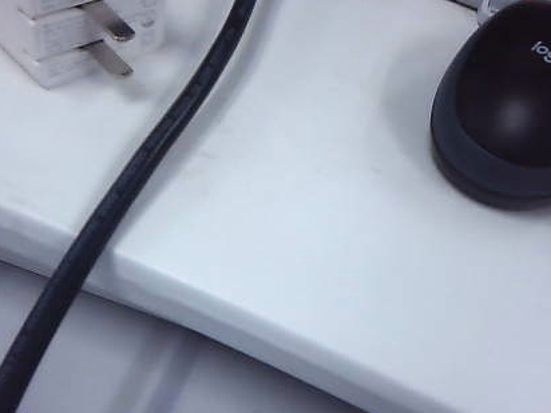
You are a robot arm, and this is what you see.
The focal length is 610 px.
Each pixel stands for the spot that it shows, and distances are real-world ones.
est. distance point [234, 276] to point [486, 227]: 7 cm
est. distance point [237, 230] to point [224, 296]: 2 cm
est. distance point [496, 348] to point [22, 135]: 13 cm
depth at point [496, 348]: 14 cm
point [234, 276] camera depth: 14 cm
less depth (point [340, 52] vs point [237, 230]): Point [237, 230]
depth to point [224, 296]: 14 cm
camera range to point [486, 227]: 17 cm
